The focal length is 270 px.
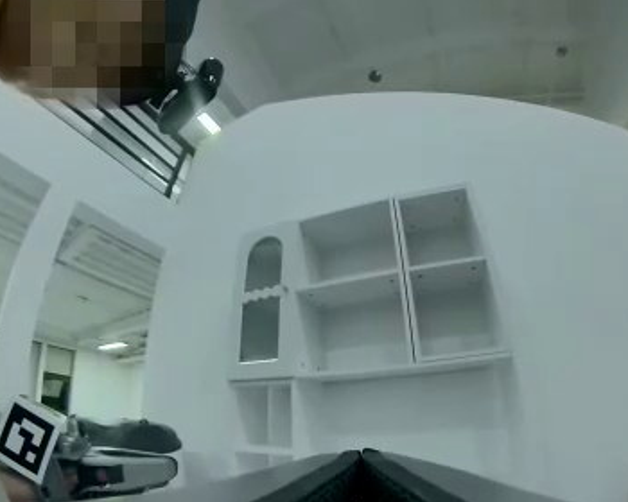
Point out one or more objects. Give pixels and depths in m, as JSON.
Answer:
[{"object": "white wall", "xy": [580, 210], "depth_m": 0.877}]

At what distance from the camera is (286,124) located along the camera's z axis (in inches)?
85.29

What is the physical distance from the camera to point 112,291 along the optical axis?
2917mm

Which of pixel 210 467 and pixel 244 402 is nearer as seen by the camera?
pixel 244 402

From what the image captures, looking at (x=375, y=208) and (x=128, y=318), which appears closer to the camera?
(x=375, y=208)

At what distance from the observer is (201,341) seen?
4.793 feet

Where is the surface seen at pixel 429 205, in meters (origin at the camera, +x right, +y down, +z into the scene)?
(0.441, -0.192, 1.009)

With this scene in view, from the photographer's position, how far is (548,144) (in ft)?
3.652

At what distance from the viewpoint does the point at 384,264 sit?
1.145 metres

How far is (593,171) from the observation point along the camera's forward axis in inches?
36.68

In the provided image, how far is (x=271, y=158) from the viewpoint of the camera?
1979mm

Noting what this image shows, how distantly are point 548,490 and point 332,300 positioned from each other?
1.100 m

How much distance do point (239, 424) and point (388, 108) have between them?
1971 millimetres

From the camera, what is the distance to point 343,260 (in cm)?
124.9

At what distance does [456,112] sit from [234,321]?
168.3cm

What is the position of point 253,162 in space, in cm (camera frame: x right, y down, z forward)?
(-45.1, -66.4, 206.9)

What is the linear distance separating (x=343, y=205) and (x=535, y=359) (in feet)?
3.755

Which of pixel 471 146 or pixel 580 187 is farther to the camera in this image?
pixel 471 146
